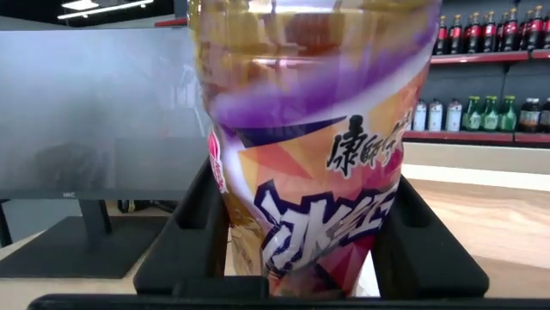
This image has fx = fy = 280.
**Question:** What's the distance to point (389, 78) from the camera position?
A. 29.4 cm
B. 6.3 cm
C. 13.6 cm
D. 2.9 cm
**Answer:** B

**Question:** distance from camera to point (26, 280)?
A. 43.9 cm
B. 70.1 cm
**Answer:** A

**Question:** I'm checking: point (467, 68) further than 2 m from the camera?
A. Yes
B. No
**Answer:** B

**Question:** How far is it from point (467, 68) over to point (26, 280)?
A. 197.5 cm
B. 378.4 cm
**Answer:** A

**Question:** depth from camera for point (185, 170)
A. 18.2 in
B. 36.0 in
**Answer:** A

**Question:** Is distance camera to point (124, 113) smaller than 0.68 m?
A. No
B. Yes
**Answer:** B

